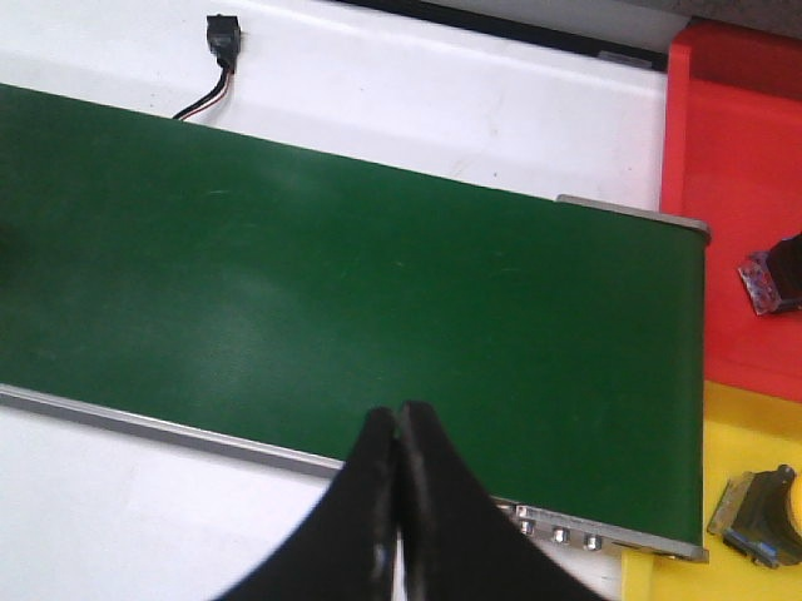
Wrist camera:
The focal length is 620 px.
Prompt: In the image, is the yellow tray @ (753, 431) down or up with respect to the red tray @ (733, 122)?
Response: down

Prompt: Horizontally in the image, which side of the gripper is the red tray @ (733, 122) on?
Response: right

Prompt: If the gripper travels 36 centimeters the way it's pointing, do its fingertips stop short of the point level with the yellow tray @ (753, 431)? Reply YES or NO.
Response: NO

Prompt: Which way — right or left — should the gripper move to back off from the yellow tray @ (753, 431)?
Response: left

